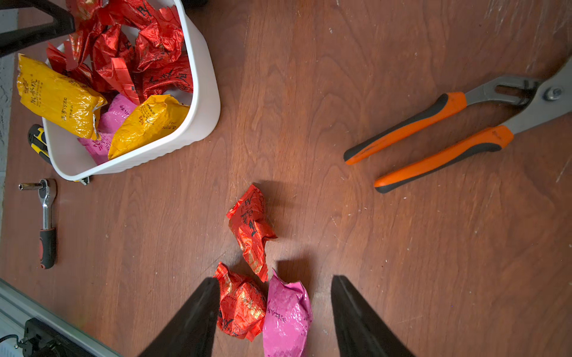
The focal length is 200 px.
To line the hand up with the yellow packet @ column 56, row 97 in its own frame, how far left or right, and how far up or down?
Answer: Left by 26.7 cm, up by 5.9 cm.
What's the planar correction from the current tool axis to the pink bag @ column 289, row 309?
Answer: Right by 1.0 cm, down by 10.5 cm.
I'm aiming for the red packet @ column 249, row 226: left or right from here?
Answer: Left.
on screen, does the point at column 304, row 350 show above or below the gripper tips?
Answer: Below.
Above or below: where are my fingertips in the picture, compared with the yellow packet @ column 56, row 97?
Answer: Below.
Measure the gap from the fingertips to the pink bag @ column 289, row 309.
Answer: 11.9 cm.
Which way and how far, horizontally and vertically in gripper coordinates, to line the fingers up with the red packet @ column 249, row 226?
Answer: Left by 2.9 cm, down by 4.1 cm.
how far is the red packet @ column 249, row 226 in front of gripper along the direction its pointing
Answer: 9.3 cm.
